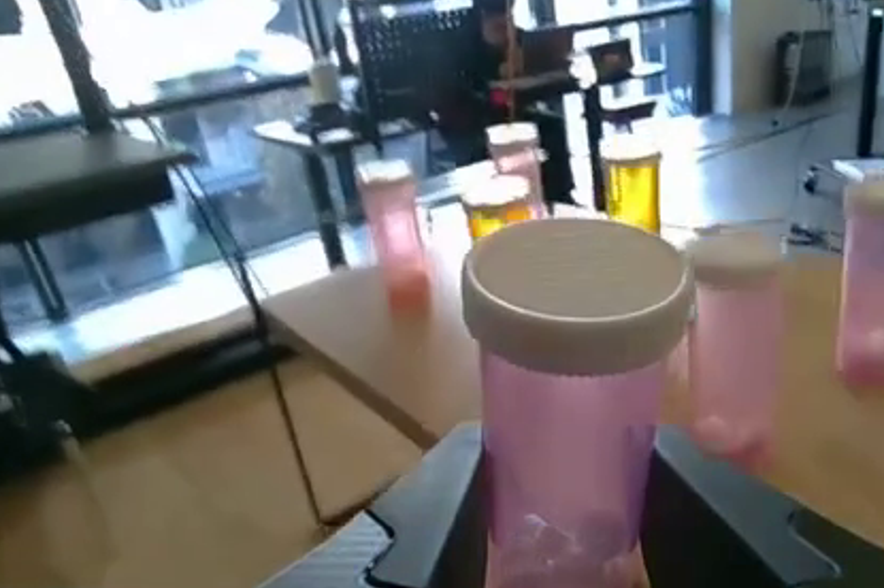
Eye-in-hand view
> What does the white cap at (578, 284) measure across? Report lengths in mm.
26 millimeters.
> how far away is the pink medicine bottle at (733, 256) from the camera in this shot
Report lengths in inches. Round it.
7 inches.
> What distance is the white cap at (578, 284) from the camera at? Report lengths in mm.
78 millimeters.
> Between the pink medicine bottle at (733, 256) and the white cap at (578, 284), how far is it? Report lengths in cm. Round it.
10 centimeters.
